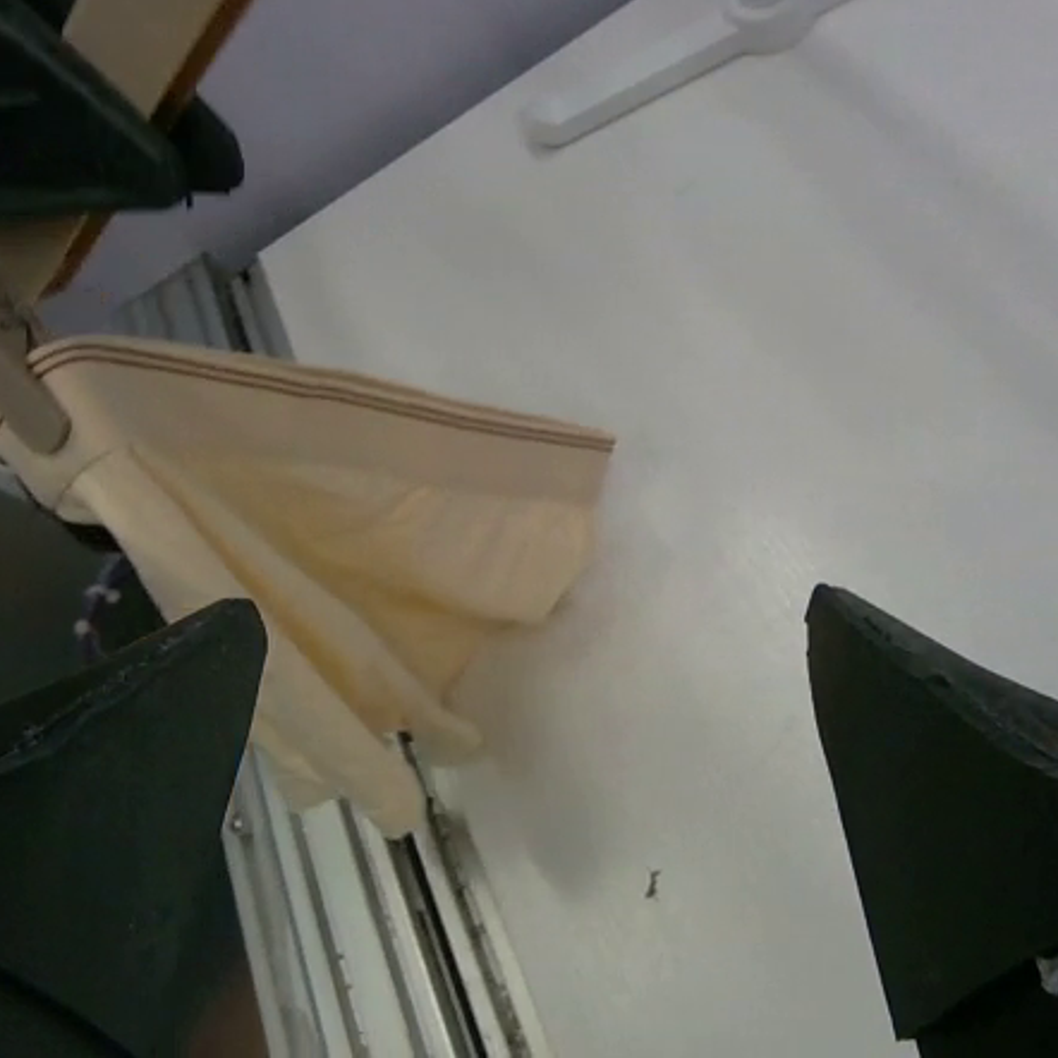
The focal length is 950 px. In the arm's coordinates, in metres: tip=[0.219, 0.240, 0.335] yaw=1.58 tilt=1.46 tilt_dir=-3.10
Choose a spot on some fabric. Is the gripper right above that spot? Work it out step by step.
Fabric: pixel (398, 525)
Where the gripper would land: (790, 920)
Error right in the image ≈ -0.112 m
Error up in the image ≈ 0.125 m
Image right, in the arm's axes = (cos(yaw), sin(yaw)) = (cos(1.58), sin(1.58)) = (-0.009, 1.000)
Image up, in the arm's axes = (-sin(yaw), cos(yaw)) = (-1.000, -0.009)
Move = error right × image right + error up × image up = -0.112 × (-0.009, 1.000) + 0.125 × (-1.000, -0.009) = (-0.124, -0.113) m
Goal = tip + move = (0.219, 0.240) + (-0.124, -0.113) = (0.095, 0.127) m
Distance to move = √((-0.124)² + (-0.113)²) = 0.168 m
Lined up (within 0.02 m)? 0.168 ≥ 0.02, so no
